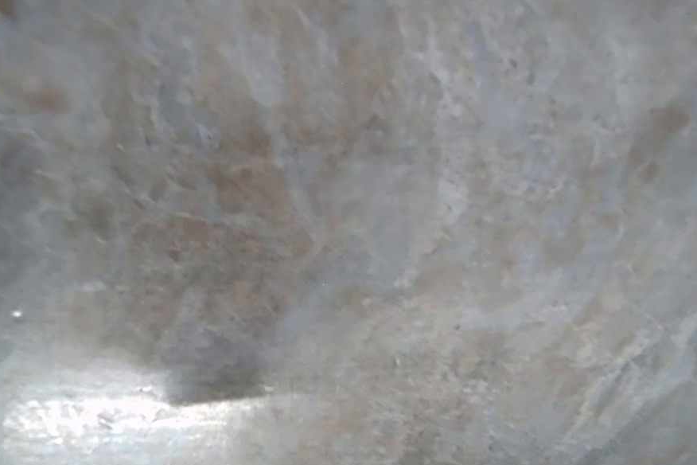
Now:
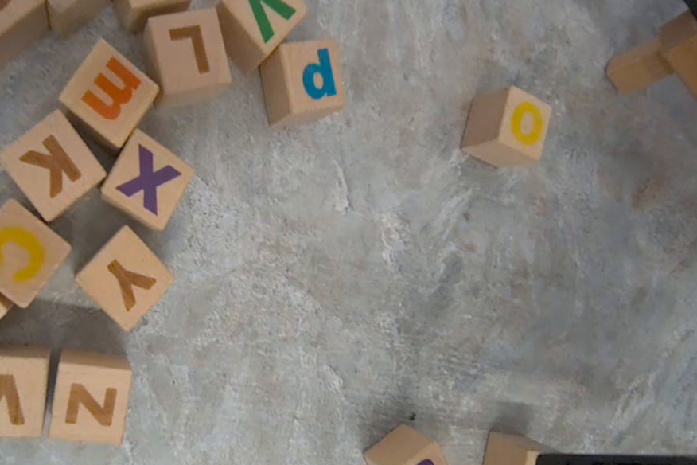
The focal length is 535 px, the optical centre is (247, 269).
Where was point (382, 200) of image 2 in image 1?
out of view
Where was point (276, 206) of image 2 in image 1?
out of view
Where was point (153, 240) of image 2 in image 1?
out of view
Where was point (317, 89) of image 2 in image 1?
out of view
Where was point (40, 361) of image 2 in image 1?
out of view
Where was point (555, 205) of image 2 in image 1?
out of view
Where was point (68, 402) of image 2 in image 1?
out of view
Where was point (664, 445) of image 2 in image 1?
out of view
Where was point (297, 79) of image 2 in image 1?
out of view
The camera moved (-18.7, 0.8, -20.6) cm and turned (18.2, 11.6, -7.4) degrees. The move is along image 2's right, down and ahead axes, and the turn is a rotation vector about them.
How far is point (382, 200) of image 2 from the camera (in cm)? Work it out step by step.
Same point in image 1: out of view, so can't triangulate
Depth ≈ 28.9 cm
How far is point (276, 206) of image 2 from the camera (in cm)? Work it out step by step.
Same point in image 1: out of view, so can't triangulate
Depth ≈ 27.0 cm
